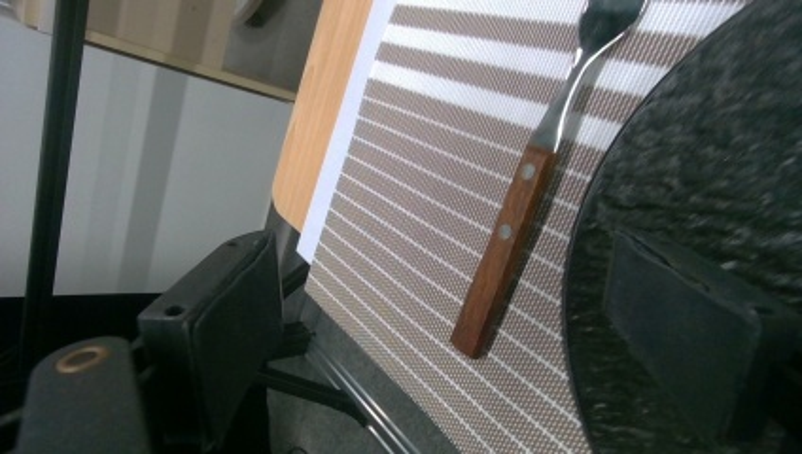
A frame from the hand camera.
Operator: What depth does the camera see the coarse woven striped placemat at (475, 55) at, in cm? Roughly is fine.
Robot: Approximately 20 centimetres
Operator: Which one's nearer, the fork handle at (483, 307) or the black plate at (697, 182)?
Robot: The black plate
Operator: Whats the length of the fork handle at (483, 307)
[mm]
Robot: Approximately 98 millimetres
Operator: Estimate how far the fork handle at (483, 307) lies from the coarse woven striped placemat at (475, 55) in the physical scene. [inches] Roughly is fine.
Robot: Approximately 5 inches
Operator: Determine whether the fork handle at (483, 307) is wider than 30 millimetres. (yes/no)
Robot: No
